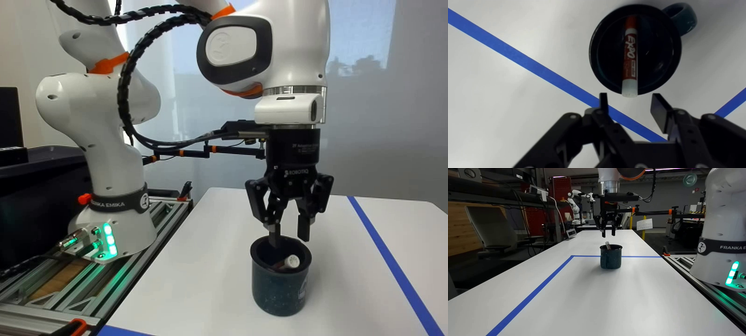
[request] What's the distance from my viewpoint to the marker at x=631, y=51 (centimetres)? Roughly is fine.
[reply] 20 cm
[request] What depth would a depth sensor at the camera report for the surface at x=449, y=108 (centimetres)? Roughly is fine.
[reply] 35 cm
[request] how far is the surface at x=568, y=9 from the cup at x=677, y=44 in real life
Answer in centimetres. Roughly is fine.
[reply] 16 cm
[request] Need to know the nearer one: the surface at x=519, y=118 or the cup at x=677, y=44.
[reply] the cup at x=677, y=44
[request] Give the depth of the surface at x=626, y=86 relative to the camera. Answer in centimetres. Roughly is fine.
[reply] 19 cm
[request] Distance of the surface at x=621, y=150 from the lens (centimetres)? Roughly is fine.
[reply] 8 cm
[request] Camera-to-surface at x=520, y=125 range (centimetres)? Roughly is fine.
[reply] 36 cm
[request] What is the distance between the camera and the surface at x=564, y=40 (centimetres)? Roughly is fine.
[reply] 27 cm
